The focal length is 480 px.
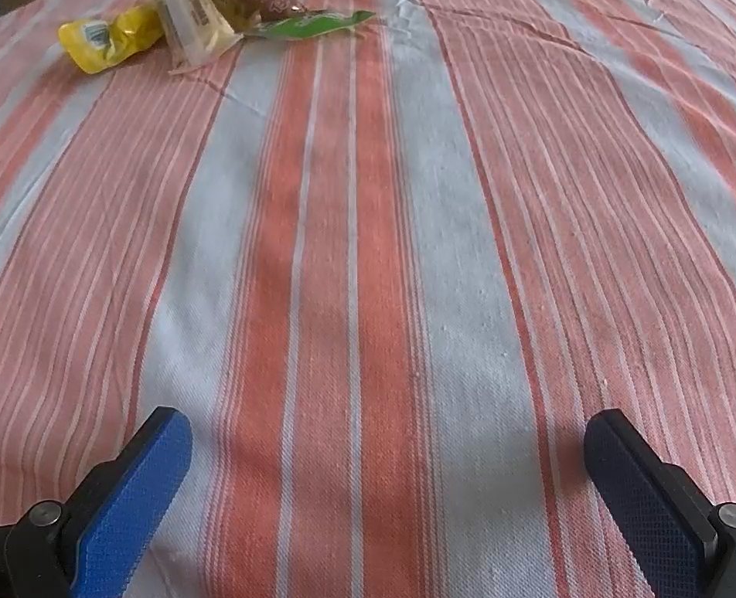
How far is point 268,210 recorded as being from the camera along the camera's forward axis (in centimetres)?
14.8

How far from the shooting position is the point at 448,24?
0.224 meters

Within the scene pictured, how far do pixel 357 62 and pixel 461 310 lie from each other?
138mm

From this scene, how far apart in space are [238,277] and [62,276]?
0.214 ft

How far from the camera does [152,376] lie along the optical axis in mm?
116

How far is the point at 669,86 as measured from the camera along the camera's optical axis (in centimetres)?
19.5

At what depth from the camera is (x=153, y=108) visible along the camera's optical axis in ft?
0.618

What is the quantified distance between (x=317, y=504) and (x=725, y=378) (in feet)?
0.382

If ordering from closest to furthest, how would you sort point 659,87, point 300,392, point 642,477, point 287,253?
point 642,477 < point 300,392 < point 287,253 < point 659,87

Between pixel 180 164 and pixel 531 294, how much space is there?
0.130 metres

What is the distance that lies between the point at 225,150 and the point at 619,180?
147mm

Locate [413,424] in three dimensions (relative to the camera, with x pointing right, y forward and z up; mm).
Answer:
(10, 109, -29)

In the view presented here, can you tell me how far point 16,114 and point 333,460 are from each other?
258mm

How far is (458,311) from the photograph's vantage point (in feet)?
0.410

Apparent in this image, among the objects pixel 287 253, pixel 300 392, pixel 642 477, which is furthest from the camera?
pixel 287 253

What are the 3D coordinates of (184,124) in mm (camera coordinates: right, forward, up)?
(-77, 179, 72)

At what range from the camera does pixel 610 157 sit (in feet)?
0.531

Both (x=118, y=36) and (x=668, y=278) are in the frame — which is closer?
(x=668, y=278)

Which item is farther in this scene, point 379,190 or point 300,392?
point 379,190

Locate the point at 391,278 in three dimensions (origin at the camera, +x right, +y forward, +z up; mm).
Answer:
(7, 132, 6)

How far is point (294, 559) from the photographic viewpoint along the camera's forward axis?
9.1 centimetres

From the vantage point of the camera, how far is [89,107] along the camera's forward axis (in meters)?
0.195

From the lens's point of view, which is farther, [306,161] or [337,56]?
[337,56]
